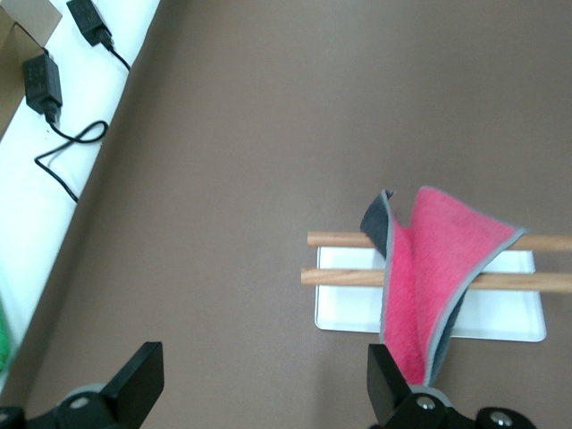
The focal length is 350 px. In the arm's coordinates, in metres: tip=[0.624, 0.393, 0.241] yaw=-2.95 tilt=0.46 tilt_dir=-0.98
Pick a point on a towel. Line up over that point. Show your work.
Towel: at (435, 255)
Spot straight below the gripper: (321, 342)
Gap right in the image ~ 0.104 m
Gap up in the image ~ 0.061 m
Image right, in the arm's axes = (cos(yaw), sin(yaw)) = (cos(-2.95), sin(-2.95)) = (-0.982, -0.190)
Image up, in the arm's axes = (-sin(yaw), cos(yaw)) = (0.190, -0.982)
Move = gap right * image right + gap up * image up = 0.104 * (-0.982, -0.190) + 0.061 * (0.190, -0.982) = (-0.091, -0.080) m
Target = tip + move = (0.624, 0.393) + (-0.091, -0.080) = (0.533, 0.313) m
Length of the move = sqrt((-0.091)**2 + (-0.080)**2) = 0.121 m
Lined up before moving (within 0.02 m)? 0.121 >= 0.02, so no
